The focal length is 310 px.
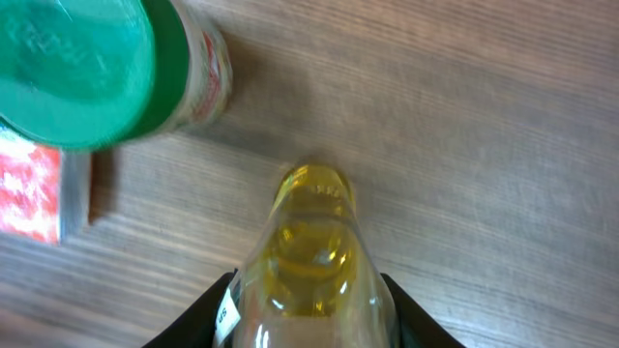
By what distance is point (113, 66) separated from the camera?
96 mm

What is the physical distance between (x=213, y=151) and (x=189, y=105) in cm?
6.5

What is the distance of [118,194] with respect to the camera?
0.197m

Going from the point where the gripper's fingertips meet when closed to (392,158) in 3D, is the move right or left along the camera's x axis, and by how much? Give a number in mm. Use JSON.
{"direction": "right", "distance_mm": 50}

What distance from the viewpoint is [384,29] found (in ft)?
0.544

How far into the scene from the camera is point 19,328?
228 millimetres

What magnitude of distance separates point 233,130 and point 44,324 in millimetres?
205

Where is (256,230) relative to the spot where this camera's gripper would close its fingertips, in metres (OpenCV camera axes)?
(-0.031, 0.001, 0.102)

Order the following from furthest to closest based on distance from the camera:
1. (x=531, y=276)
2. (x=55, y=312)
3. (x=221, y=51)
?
1. (x=55, y=312)
2. (x=531, y=276)
3. (x=221, y=51)

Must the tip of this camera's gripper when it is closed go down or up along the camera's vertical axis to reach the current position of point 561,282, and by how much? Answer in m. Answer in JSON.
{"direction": "down", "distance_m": 0.033}

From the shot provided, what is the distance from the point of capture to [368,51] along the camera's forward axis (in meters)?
0.169

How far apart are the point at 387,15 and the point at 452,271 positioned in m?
0.156

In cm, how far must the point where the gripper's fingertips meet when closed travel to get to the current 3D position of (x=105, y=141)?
8.0

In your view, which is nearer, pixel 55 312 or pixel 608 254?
pixel 608 254

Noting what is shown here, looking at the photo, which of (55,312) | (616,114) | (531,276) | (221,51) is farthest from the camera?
(55,312)

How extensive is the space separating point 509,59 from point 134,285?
0.268m

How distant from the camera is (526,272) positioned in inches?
7.58

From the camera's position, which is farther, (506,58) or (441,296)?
(441,296)

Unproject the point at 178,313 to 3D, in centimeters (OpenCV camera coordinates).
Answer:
(-8.9, 9.8, 21.6)

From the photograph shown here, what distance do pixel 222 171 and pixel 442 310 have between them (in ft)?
0.545

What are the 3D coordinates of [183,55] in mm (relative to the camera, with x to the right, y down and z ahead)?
(-43, -41, 109)

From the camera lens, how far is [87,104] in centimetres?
9.9

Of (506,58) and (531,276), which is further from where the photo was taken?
(531,276)

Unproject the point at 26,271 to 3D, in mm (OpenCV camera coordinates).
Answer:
(-194, 68, 216)

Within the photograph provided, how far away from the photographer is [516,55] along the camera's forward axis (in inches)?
6.49

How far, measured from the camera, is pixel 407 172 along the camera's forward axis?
0.183 metres

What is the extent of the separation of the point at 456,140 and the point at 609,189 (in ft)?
0.305
